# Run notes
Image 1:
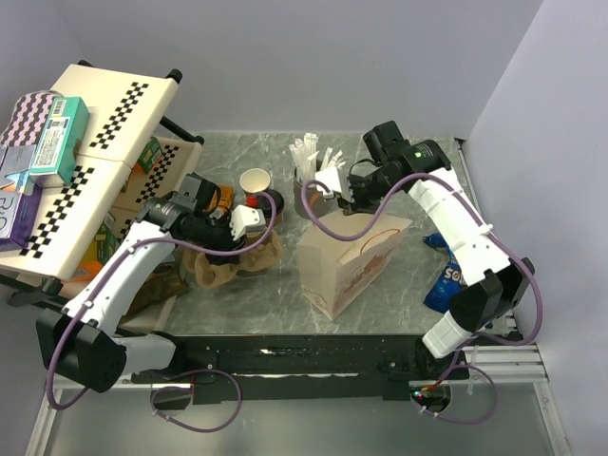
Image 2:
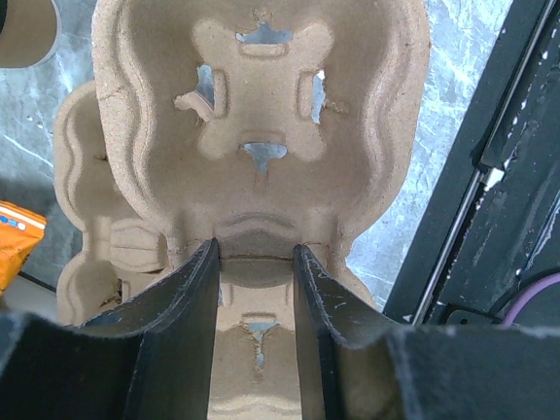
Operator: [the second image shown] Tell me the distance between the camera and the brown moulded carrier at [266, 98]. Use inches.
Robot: 6.2 in
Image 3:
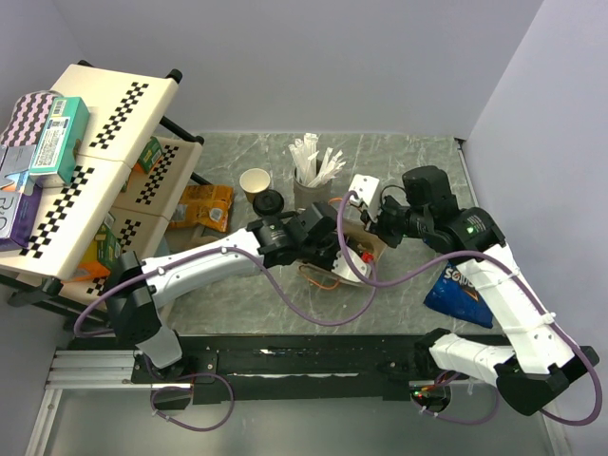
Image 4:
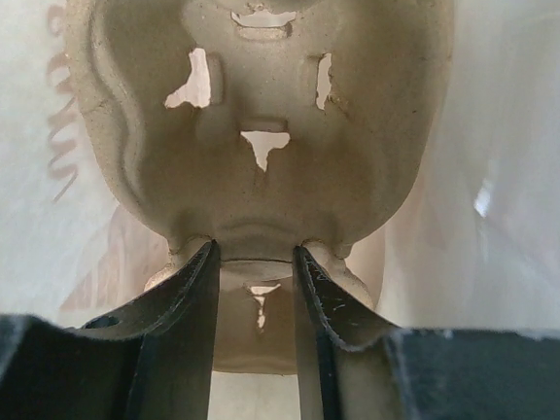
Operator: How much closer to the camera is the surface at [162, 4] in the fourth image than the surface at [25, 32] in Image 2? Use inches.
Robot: 4.3 in
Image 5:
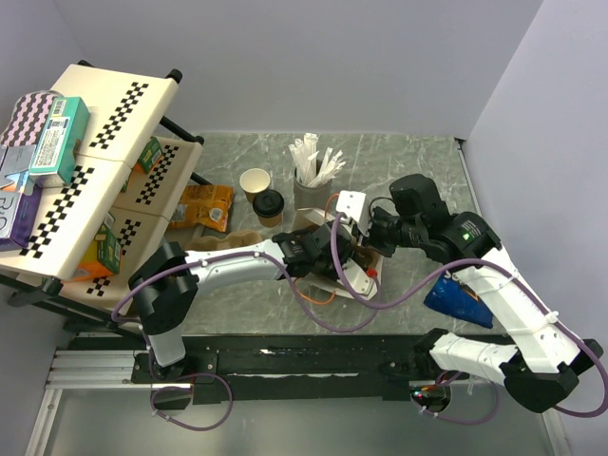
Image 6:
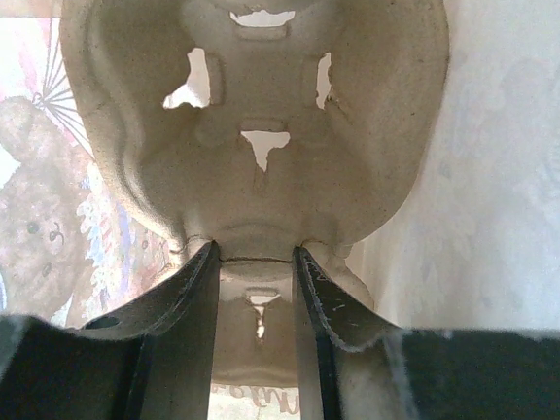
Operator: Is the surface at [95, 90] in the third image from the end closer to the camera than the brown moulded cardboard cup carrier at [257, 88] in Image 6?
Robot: yes
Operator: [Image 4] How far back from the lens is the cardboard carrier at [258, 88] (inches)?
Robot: 5.7 in
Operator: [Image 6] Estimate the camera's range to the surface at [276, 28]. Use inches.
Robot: 5.2 in
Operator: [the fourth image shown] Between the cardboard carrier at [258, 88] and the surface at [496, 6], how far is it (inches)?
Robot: 6.9 in
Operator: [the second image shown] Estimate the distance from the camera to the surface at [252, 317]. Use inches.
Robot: 6.9 in
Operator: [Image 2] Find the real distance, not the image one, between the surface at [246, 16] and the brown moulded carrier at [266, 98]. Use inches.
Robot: 1.4 in
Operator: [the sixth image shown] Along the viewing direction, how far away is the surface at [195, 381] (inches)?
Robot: 3.7 in
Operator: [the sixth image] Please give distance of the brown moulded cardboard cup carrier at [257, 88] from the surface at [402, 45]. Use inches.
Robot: 2.2 in
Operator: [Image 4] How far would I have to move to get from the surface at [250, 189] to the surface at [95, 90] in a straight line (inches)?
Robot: 2.5 in
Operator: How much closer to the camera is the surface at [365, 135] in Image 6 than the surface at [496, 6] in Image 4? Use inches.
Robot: 3.8 in
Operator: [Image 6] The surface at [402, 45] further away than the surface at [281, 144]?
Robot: no
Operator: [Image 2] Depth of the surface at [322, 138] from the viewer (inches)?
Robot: 6.3 in
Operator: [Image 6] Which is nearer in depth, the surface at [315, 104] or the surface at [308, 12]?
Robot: the surface at [308, 12]
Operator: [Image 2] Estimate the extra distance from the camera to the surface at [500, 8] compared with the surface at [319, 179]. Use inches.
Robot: 5.0 in
